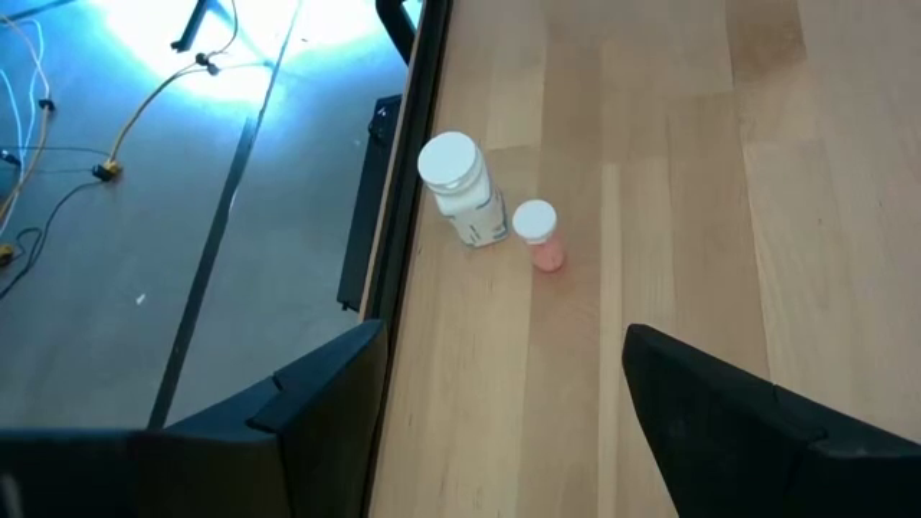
The real width of the larger white bottle at [461, 187] is roughly 0.039 m.
Relative to the camera, the small pink bottle at [537, 235] sits at a depth of 0.277 m.
Seen from the camera, the larger white bottle at [461, 187] lies at a depth of 0.290 m.
